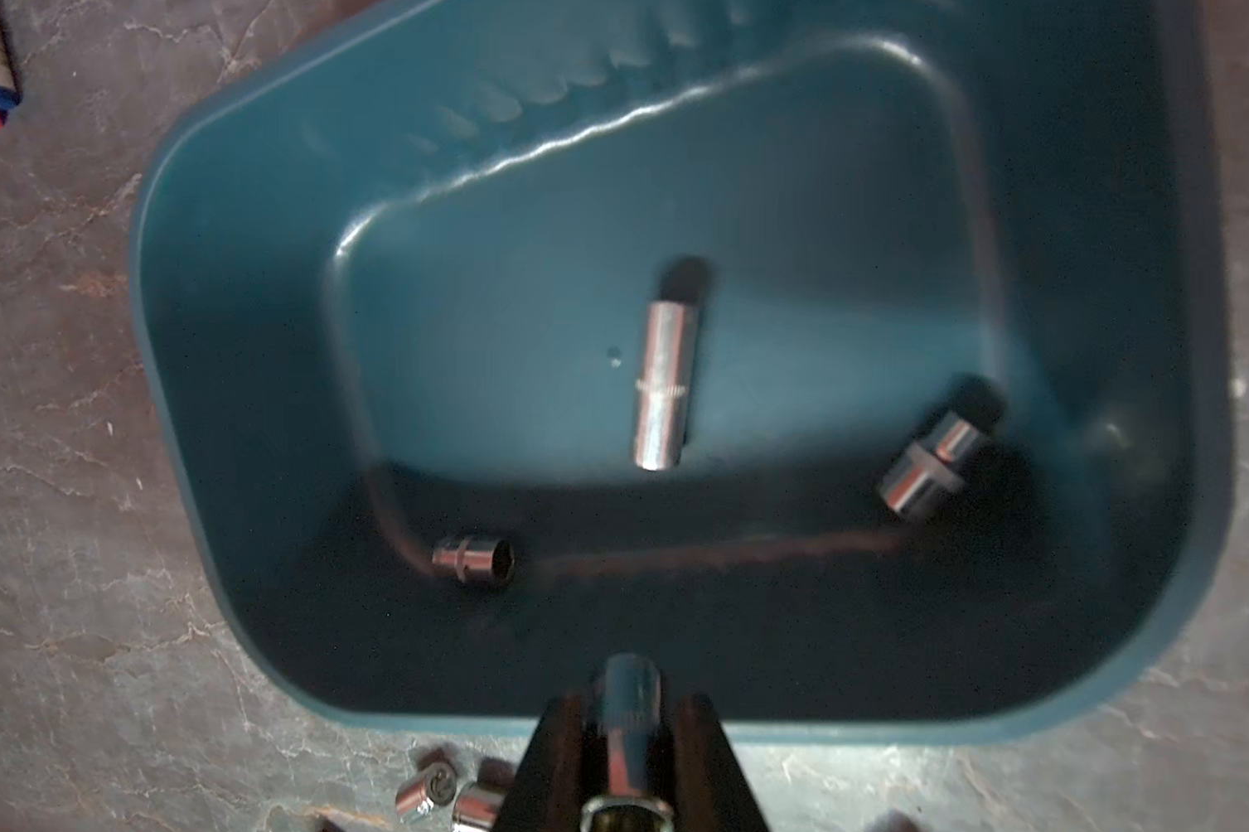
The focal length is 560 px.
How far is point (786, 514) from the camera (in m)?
0.175
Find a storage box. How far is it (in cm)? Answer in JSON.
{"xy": [225, 270], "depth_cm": 17.9}
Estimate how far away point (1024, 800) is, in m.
0.173
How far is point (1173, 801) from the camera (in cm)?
16.0
